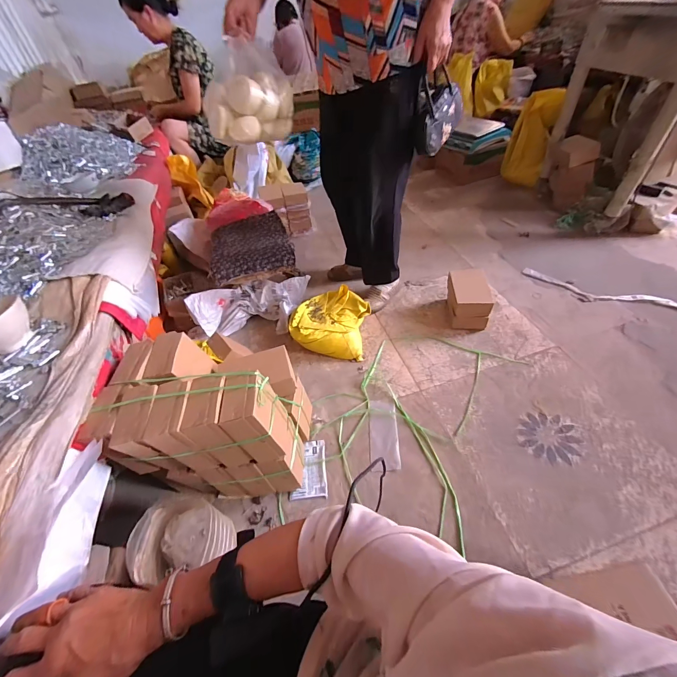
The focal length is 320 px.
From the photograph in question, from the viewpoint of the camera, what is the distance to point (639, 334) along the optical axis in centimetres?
111.2

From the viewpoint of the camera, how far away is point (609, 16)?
1258mm

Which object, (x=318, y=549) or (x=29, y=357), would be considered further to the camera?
(x=29, y=357)

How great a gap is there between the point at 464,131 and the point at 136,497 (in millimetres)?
2738

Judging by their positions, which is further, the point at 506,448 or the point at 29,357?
the point at 506,448

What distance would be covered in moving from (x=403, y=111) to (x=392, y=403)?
832mm

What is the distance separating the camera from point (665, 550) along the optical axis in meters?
0.713

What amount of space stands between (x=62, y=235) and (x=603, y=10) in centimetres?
219.5

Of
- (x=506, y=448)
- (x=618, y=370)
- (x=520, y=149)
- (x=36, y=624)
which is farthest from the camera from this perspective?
(x=520, y=149)

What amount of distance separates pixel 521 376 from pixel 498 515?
1.472 ft

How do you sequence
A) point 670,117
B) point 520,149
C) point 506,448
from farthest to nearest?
1. point 520,149
2. point 670,117
3. point 506,448

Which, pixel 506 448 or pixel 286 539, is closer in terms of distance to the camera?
pixel 286 539

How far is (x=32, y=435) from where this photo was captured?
52.5 cm

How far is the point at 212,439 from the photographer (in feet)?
2.033

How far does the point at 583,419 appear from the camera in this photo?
0.906 metres

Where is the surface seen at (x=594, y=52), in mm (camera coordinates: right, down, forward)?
(1097, -1225, 1363)

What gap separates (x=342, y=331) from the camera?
111.0 centimetres

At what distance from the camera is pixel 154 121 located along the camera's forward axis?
2013mm

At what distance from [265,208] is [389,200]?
0.635 m

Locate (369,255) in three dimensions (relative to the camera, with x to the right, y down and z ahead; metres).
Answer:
(0.111, -0.293, 1.130)

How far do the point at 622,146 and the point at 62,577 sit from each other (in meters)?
2.443

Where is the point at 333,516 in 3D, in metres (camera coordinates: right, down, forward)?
(-0.005, 0.195, 0.350)

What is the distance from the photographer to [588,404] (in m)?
0.947
